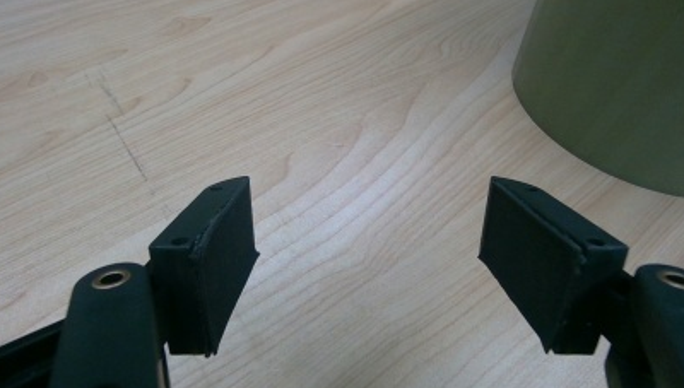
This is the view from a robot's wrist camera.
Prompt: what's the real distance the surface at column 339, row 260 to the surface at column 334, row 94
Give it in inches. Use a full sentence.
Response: The estimated distance from the surface at column 334, row 94 to the surface at column 339, row 260 is 4.6 inches.

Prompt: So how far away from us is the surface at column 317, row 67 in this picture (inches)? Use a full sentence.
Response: The surface at column 317, row 67 lies at roughly 10.0 inches from the camera.

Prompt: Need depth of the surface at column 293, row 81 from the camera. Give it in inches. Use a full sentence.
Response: The surface at column 293, row 81 sits 9.6 inches from the camera.

